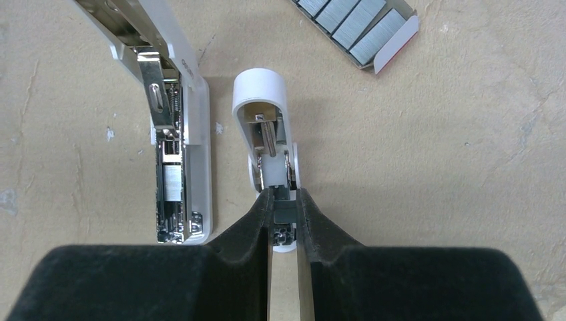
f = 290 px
How much distance separates the camera from the surface at (x=374, y=39)?

0.167 metres.

How far does the opened stapler at (x=180, y=174) lie from the point of view of this shot?

0.158 metres.

In three-dimensional space, how far apart are the opened stapler at (x=180, y=174) and the surface at (x=145, y=193)?

0.046 metres.

Is the surface at (x=284, y=229) farther from the camera than the surface at (x=35, y=120)? Reply YES or NO.

NO.

Less than 0.5 metres between the lens and the surface at (x=145, y=193)? Reply YES or NO.

YES.

How far does the camera sit from the surface at (x=551, y=174)?

0.175 metres.

Report the depth value at the surface at (x=240, y=194).

0.184 metres.

Looking at this photo, what's the depth of the surface at (x=356, y=79)?

0.176 metres.

